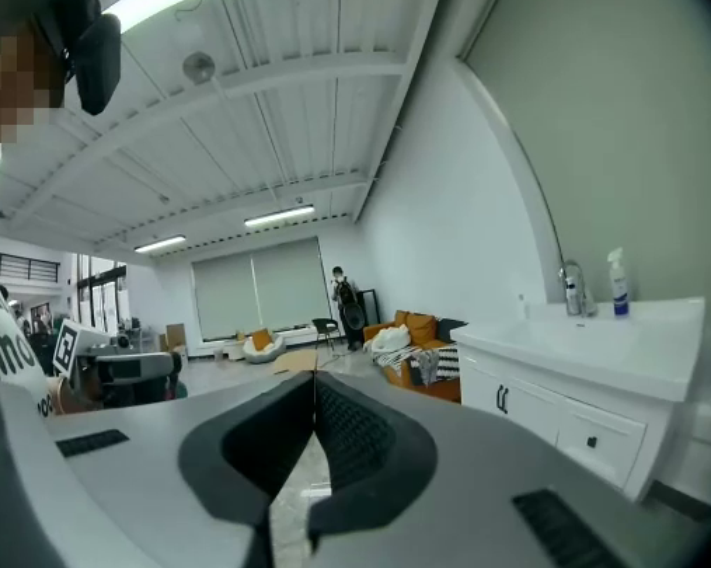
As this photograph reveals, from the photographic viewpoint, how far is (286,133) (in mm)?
1657

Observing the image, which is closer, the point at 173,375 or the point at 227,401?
the point at 227,401

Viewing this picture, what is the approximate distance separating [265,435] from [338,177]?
301.8 centimetres

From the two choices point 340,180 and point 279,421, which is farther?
point 340,180

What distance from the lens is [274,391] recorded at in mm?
85

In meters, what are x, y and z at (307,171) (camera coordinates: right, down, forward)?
(-0.570, -1.415, 2.390)

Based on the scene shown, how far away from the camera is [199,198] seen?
218.5 centimetres

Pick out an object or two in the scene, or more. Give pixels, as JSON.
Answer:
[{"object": "drawers", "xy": [595, 439]}, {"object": "spray bottle", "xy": [616, 282]}, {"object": "faucet", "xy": [572, 285]}]

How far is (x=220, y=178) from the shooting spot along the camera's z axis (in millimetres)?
1968

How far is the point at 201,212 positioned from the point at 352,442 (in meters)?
3.346

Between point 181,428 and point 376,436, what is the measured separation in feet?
0.228

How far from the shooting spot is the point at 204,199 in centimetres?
224.7

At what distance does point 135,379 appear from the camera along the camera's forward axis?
146 mm

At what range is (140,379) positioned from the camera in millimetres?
149

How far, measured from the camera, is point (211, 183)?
197.8 centimetres

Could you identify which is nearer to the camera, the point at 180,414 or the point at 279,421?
the point at 180,414

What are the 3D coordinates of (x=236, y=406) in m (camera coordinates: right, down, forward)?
(-0.045, 0.049, 0.069)
